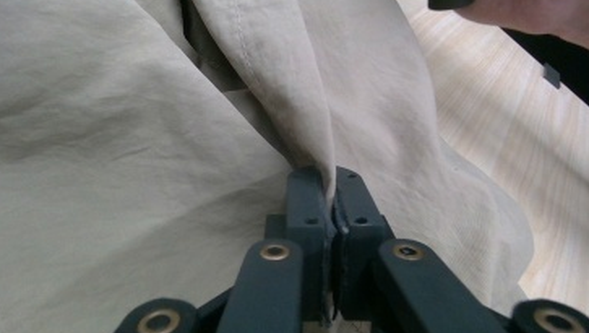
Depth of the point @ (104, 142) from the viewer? around 3.6 in
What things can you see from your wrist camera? I can see beige fabric, my dark gripper fingers, a light wood-grained surface, part of a hand and a dark area at the right edge.
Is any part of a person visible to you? Yes, part of a hand at the top right.
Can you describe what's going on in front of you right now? My dark gripper fingers are closed around a fold of beige fabric, which fills most of the view. A pale, wood-grained surface shows on the right. Part of a hand or finger, with something dark at its tip, is at the top right corner.
